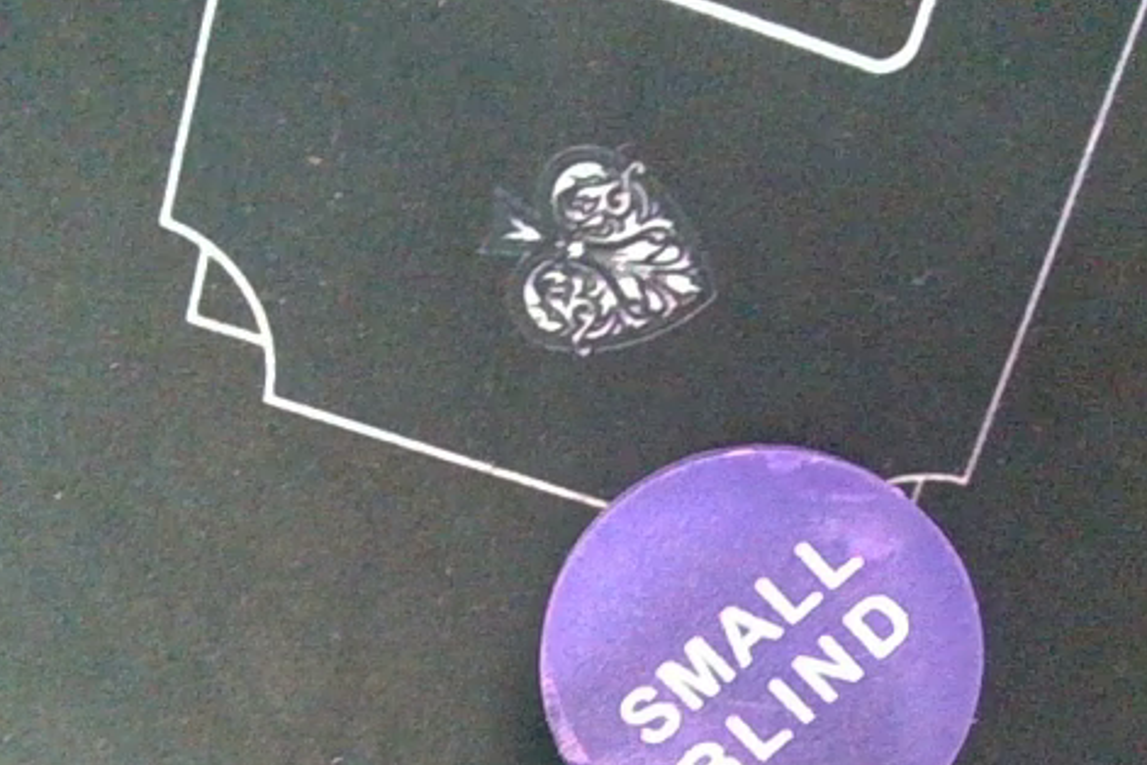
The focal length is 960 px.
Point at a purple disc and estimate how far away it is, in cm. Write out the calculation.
Pixel: (763, 663)
Edges: (546, 616), (976, 702)
Size in pixels = √((976 - 546)² + (702 - 616)²) = 439 px
True size ≈ 4.6 cm
Depth = focal length × true size / size in pixels = 960 × 4.6 / 439 = 10.1 cm
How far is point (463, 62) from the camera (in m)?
0.092
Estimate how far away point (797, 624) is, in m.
0.100
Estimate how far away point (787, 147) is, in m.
0.094
